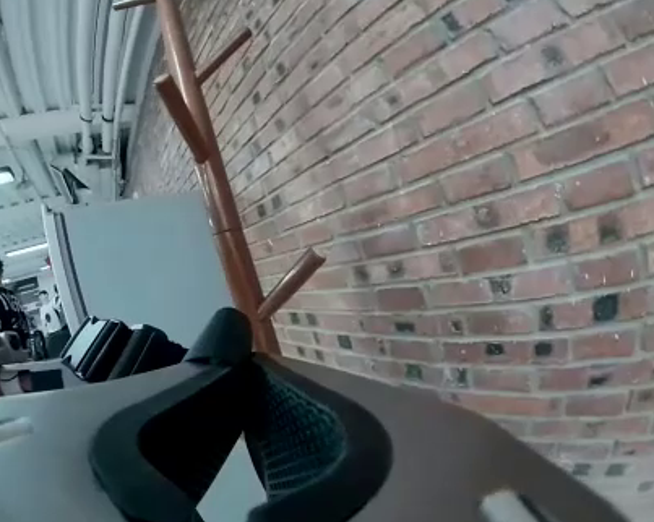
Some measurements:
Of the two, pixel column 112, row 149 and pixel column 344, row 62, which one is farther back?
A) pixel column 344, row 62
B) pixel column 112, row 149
B
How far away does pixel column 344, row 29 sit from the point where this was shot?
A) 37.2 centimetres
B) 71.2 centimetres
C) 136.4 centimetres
A
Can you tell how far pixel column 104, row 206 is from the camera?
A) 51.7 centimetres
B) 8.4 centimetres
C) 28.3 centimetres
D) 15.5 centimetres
A
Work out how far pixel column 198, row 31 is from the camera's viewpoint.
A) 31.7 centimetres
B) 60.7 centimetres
B
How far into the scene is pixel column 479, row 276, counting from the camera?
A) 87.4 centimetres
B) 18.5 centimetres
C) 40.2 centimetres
C
